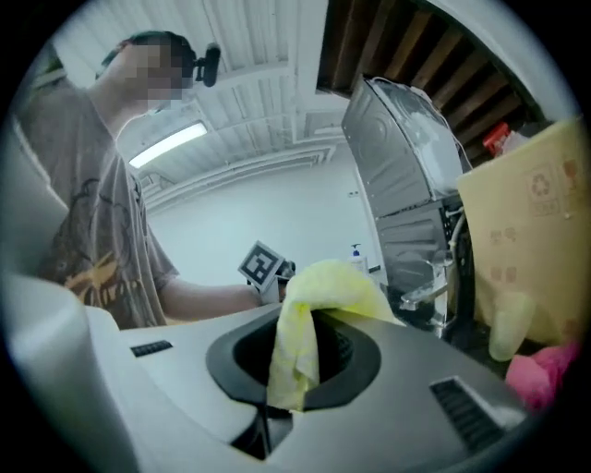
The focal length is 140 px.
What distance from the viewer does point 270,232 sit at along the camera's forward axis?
2.318 metres

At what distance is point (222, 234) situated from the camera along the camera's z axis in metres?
2.309

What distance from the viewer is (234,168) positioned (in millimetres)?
2066

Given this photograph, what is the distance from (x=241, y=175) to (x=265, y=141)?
70.7 cm

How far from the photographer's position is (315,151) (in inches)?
82.28

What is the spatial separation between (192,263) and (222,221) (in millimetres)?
1021

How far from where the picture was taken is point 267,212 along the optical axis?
7.688 feet

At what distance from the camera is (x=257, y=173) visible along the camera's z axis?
229.0 cm

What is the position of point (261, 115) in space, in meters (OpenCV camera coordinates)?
(-0.462, -1.590, 1.503)

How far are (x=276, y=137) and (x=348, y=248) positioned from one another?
223.3 cm

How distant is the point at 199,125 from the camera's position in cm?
107.0

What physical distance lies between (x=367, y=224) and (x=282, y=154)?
1.876 m

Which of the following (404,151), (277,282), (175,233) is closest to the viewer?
(277,282)

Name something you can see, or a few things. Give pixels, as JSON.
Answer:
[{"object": "cloth", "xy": [309, 318]}]

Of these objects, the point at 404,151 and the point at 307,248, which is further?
the point at 307,248

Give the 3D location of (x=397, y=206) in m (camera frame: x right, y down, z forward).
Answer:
(0.548, -0.149, 0.653)

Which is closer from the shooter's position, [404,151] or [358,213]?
[404,151]

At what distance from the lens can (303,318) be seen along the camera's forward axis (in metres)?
0.075
